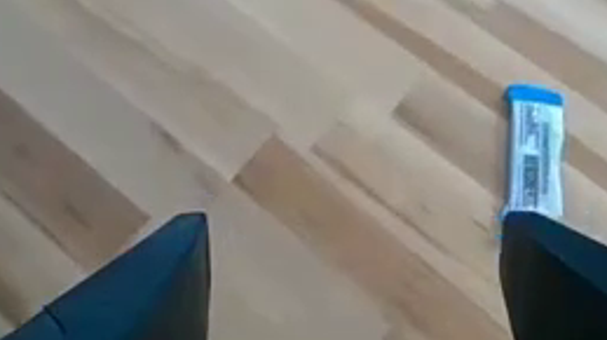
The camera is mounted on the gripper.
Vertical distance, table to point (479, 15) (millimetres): 0
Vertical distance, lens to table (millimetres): 407
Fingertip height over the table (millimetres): 301
